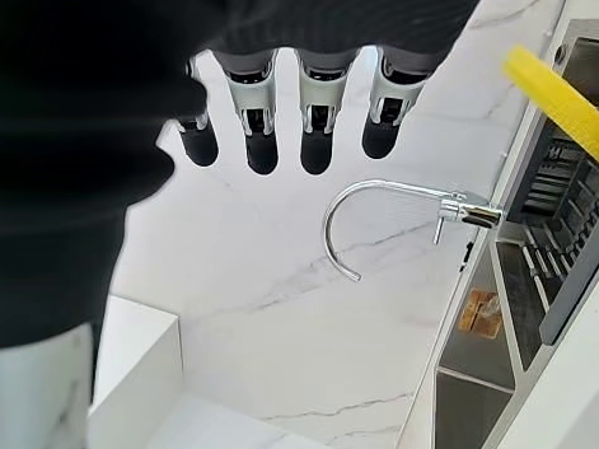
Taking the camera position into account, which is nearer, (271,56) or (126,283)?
(271,56)

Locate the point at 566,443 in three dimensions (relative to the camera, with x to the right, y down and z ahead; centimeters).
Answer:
(20.9, 17.1, 32.3)

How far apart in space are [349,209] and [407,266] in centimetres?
18.1

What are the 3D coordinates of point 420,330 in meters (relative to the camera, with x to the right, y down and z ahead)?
(0.284, 0.249, 0.961)

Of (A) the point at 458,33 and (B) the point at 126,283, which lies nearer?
(A) the point at 458,33

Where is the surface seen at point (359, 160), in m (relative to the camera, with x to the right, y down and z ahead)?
(0.121, -0.128, 0.816)

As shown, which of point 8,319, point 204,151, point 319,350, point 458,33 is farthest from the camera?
point 319,350

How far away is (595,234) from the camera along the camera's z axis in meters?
0.34

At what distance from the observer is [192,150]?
0.17 m

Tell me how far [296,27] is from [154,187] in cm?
4.3

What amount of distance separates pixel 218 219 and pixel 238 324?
1.155ft

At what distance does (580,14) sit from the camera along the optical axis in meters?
0.55

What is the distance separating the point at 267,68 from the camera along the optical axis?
108 millimetres

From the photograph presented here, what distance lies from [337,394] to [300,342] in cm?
20.0

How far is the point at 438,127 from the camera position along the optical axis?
0.74 m

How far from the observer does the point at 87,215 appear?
0.05 m

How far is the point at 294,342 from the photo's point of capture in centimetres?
113.6

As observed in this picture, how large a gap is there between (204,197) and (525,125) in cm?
69.4

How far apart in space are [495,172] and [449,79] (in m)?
0.19

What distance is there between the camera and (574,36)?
1.797 feet

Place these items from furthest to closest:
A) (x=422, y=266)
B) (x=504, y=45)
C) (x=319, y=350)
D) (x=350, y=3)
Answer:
(x=319, y=350) > (x=422, y=266) > (x=504, y=45) > (x=350, y=3)

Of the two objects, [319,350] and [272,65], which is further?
[319,350]

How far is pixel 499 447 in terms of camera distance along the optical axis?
0.44 m
